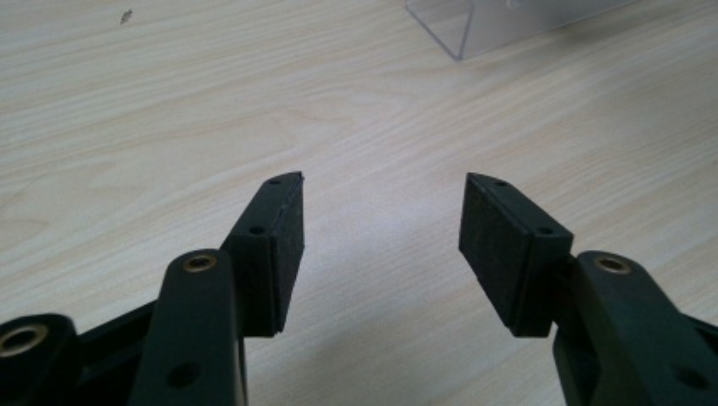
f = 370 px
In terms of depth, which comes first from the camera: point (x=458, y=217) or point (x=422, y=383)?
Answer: Looks like point (x=422, y=383).
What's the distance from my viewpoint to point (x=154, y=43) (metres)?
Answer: About 0.224 m from the camera.
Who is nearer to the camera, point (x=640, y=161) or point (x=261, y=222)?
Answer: Point (x=261, y=222) is in front.
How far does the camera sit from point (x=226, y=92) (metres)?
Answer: Estimated at 0.202 m.
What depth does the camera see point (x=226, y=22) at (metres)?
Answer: That's 0.234 m.
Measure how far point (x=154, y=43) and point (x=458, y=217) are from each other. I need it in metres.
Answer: They're about 0.209 m apart.
